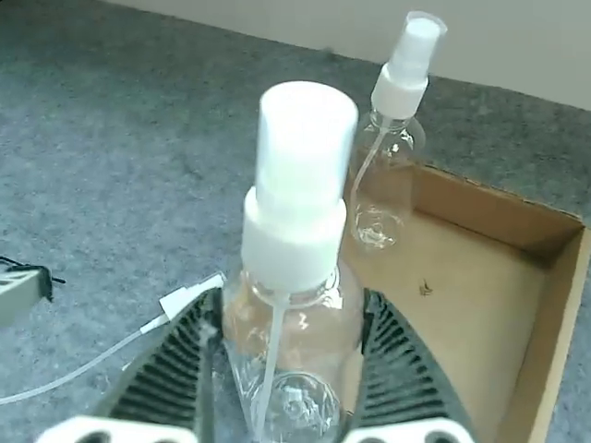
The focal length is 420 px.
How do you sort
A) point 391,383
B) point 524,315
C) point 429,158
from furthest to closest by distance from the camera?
point 429,158 > point 524,315 > point 391,383

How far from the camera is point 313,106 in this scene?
0.288ft

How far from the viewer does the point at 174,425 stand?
0.079 m

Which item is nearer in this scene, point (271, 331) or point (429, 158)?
point (271, 331)

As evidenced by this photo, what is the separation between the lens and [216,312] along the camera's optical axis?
0.376 ft

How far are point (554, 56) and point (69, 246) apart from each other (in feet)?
1.301

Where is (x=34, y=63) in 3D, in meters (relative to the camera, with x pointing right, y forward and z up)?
(-0.292, 0.447, 0.171)

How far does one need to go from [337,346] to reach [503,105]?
0.319 meters

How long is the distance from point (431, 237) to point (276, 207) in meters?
0.212

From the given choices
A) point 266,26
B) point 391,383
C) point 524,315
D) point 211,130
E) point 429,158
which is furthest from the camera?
point 266,26

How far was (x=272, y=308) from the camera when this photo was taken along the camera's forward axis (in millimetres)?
108

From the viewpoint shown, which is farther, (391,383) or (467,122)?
(467,122)

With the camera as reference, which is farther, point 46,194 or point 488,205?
point 46,194

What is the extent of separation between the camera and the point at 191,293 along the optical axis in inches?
9.96

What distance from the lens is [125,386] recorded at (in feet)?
0.273

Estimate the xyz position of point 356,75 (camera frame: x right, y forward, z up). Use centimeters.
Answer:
(4.8, 39.5, 13.9)

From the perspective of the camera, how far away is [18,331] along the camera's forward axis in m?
0.265

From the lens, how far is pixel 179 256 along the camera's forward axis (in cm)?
29.0

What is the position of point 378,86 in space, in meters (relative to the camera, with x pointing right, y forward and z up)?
(0.034, 0.194, 0.063)

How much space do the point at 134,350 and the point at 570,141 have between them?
1.143ft

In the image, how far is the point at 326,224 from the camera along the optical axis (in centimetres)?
9.5

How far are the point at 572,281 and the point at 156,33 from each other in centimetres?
45.8

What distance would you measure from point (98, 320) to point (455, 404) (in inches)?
9.68
